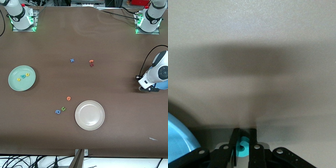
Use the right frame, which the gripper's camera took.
The small teal letter @ (x=242, y=146): less than 30 cm from camera? -> yes
The spot at pixel (x=287, y=12): less than 20 cm from camera? -> yes
The spot at pixel (x=169, y=82): less than 6 cm from camera? -> no
The spot at pixel (x=210, y=160): less than 5 cm from camera? -> no
The spot at pixel (x=238, y=15): less than 6 cm from camera? -> no
The spot at pixel (x=265, y=18): less than 5.2 cm from camera? -> no
